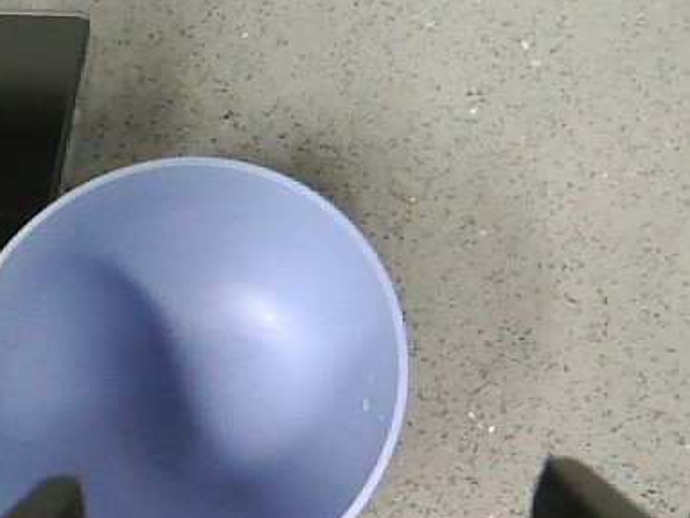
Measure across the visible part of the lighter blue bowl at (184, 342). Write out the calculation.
True span ≈ 14.6 cm
Opposite edges: (2, 252), (362, 506)
Apparent span = √((362 - 2)² + (506 - 252)²) = 441 px
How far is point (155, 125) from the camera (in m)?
0.394
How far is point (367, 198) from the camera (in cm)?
37.2
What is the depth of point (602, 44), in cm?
39.0
